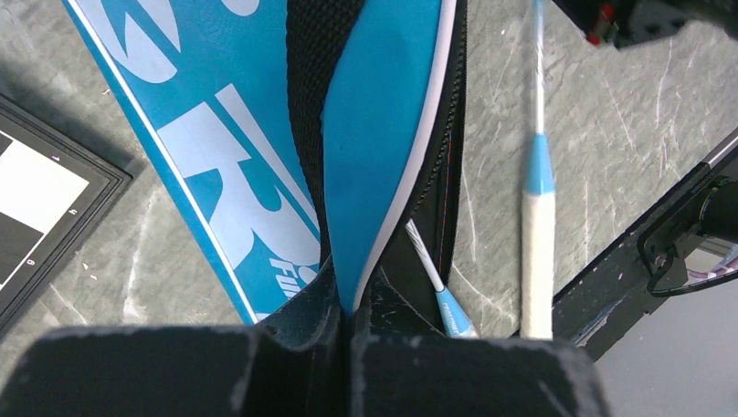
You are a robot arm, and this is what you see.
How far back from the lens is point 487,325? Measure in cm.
37.4
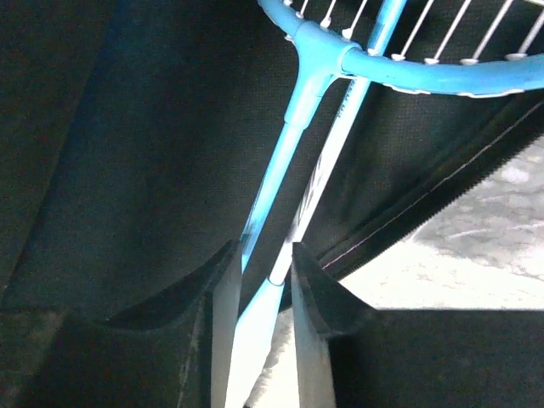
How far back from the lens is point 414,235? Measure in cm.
17.6
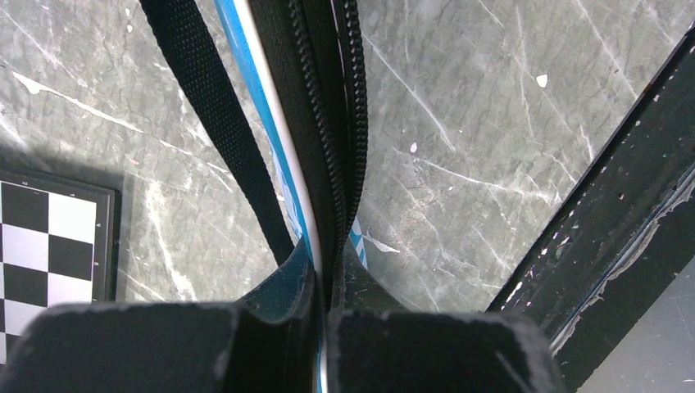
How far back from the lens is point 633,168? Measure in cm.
28.1
